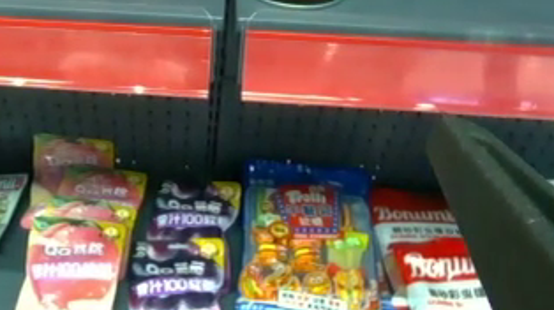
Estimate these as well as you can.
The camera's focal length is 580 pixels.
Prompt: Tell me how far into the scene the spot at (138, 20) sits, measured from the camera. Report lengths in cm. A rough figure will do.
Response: 32 centimeters

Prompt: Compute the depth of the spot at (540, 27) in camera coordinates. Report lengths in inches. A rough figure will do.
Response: 14 inches

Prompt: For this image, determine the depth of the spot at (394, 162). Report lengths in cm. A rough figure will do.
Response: 80 centimeters

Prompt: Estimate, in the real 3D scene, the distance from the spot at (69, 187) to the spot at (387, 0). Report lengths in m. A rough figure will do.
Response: 0.49 meters

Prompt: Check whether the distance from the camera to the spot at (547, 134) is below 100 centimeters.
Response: Yep

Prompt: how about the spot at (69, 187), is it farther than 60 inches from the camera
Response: Nope

